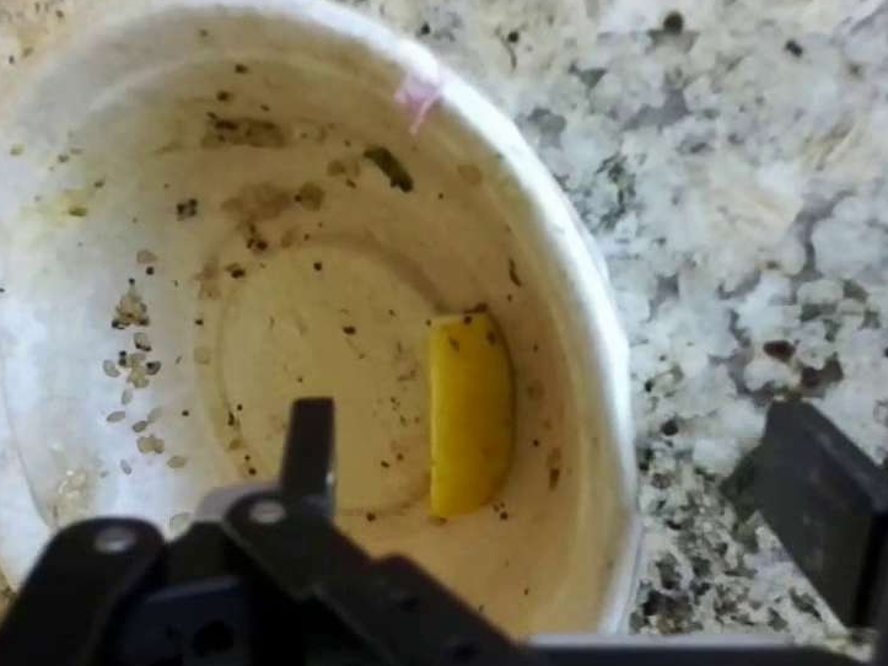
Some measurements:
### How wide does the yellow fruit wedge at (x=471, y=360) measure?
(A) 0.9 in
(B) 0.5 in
(A)

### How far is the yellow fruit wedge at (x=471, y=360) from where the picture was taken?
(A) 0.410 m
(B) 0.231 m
(B)

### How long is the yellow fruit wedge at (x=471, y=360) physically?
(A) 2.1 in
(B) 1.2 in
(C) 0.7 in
(A)

